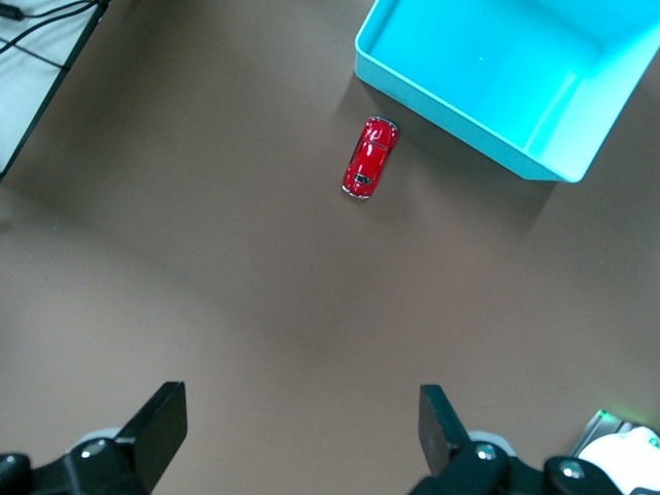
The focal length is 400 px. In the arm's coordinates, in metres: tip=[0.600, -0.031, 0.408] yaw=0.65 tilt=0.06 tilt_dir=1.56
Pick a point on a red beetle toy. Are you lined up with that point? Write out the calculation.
Red beetle toy: at (378, 136)
Where the gripper would land: (311, 272)
Offset right in the image ≈ 0.094 m
Offset up in the image ≈ 0.185 m
Image right, in the arm's axes = (cos(yaw), sin(yaw)) = (cos(0.65), sin(0.65)) = (0.796, 0.605)
Image up, in the arm's axes = (-sin(yaw), cos(yaw)) = (-0.605, 0.796)
Move = offset right × image right + offset up × image up = 0.094 × (0.796, 0.605) + 0.185 × (-0.605, 0.796) = (-0.037, 0.204) m
New position = tip + move = (0.600, -0.031) + (-0.037, 0.204) = (0.563, 0.173) m
Distance to move = √((-0.037)² + 0.204²) = 0.207 m
Lined up (within 0.02 m)? 0.207 ≥ 0.02, so no
